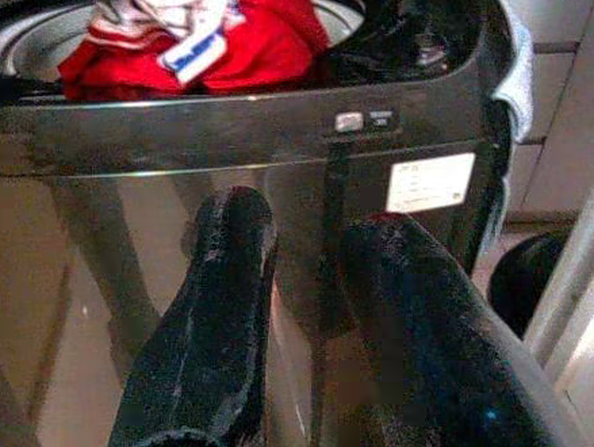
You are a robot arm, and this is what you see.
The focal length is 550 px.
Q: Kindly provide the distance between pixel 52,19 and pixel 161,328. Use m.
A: About 0.627 m
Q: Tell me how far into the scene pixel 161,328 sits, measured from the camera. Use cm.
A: About 6.7 cm
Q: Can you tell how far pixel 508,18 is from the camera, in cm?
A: About 38.7 cm
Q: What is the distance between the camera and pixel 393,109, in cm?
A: About 34.1 cm
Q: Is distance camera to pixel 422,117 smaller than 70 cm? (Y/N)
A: Y
